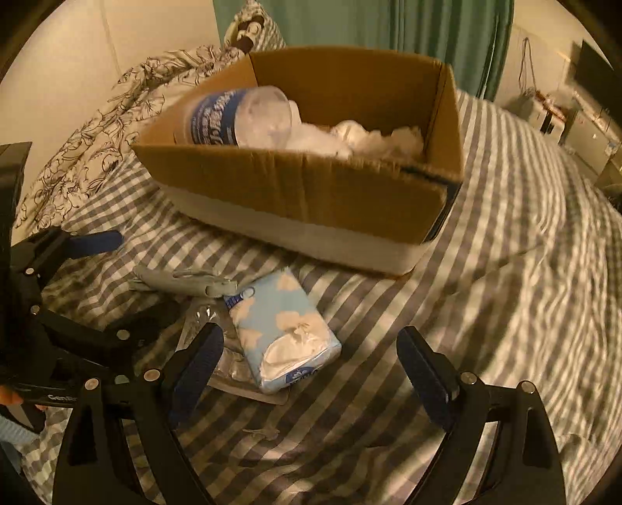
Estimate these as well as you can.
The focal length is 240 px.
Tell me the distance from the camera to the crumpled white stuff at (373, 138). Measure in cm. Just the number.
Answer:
18.8
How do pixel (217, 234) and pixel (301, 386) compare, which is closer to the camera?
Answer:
pixel (301, 386)
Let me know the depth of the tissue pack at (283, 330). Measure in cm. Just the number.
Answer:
13.3
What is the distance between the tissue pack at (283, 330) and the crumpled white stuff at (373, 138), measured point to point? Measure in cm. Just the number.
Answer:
17.3
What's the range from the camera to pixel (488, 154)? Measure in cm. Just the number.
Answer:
21.3
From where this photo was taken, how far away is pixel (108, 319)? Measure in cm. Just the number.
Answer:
15.7
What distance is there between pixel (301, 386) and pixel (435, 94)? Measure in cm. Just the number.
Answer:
27.9
